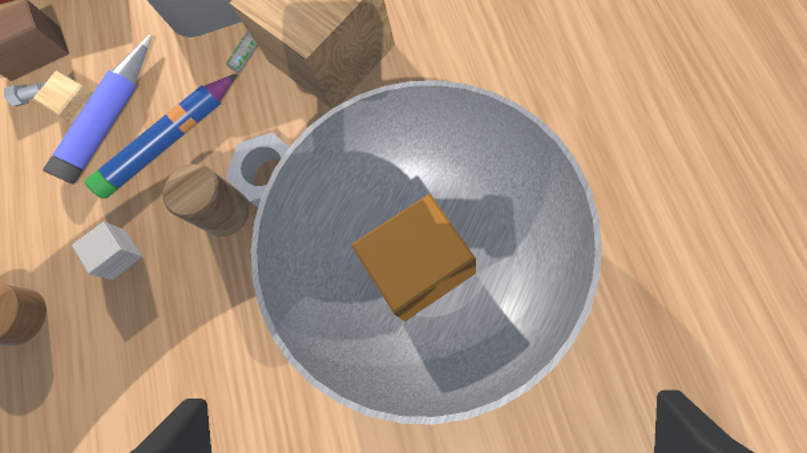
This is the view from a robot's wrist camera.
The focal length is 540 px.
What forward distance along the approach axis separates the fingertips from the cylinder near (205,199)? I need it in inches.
6.3 in
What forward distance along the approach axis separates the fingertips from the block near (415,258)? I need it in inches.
5.1 in
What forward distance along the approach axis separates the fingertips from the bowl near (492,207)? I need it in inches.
7.3 in
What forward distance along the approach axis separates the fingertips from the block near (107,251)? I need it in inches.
6.9 in
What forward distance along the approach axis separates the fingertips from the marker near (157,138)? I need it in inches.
8.4 in
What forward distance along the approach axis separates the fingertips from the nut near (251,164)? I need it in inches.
8.1 in
